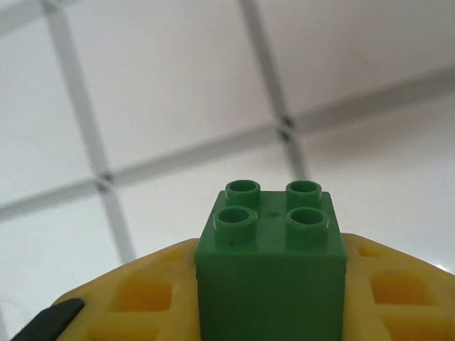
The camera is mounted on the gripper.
### I need the distance from the fingertips to the green brick.
about 1.2 inches

